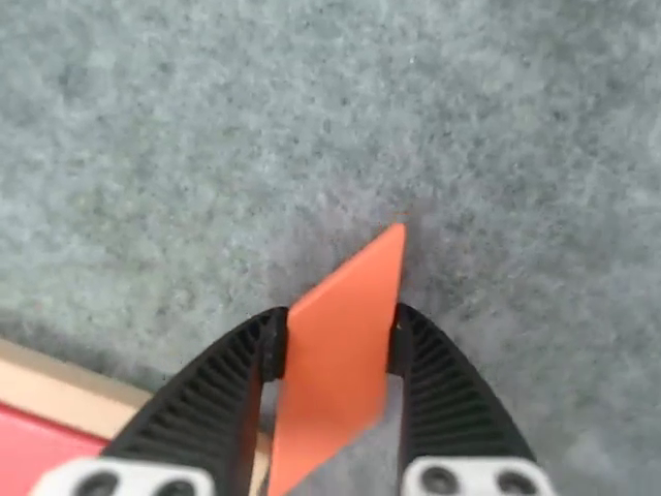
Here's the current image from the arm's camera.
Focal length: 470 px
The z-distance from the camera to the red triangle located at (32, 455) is 113mm.
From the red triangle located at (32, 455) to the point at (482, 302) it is 119mm.
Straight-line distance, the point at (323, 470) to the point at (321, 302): 54mm.
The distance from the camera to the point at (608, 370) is 131mm.
